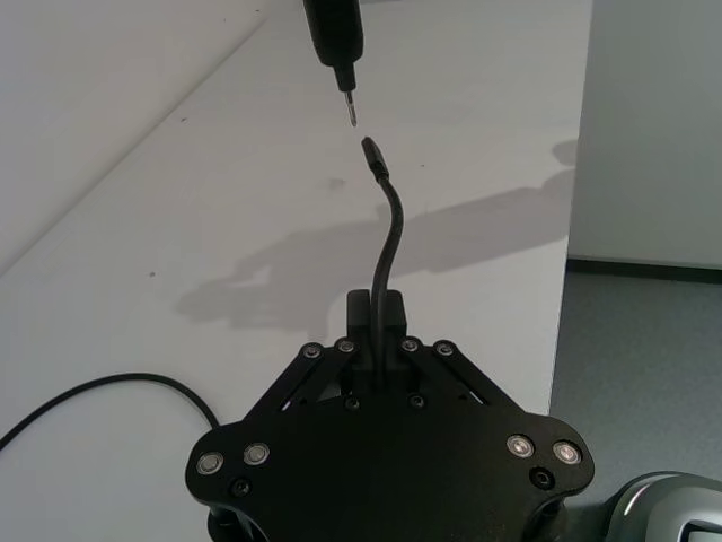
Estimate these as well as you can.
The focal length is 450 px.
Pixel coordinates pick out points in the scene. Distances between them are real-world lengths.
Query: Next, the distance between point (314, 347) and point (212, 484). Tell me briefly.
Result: About 2.3 inches, straight-line.
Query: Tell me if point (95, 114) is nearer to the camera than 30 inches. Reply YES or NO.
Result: YES
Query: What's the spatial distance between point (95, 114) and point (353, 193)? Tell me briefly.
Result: Close to 13.1 inches.
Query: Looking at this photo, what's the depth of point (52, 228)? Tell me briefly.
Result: Approximately 17.6 inches.
